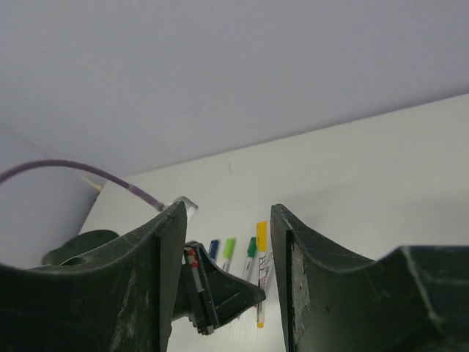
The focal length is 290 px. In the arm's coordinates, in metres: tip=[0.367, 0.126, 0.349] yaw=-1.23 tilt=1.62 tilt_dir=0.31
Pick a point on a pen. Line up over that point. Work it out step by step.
Pen: pixel (230, 243)
Where the gripper would land: (357, 343)
Gap right in the picture ≈ -0.188 m
Gap up in the picture ≈ 0.189 m
Picture right, in the arm's axes = (cos(yaw), sin(yaw)) = (cos(-1.23), sin(-1.23)) = (0.334, -0.942)
Picture up, in the arm's axes = (-sin(yaw), cos(yaw)) = (0.942, 0.334)
Move = gap right · picture right + gap up · picture up = -0.188 · (0.334, -0.942) + 0.189 · (0.942, 0.334) = (0.115, 0.240) m
New position = tip + move = (0.367, 0.126) + (0.115, 0.240) = (0.482, 0.366) m
Length of the move = √(0.115² + 0.240²) = 0.266 m
Lined up before the move (within 0.02 m)? 0.266 ≥ 0.02, so no
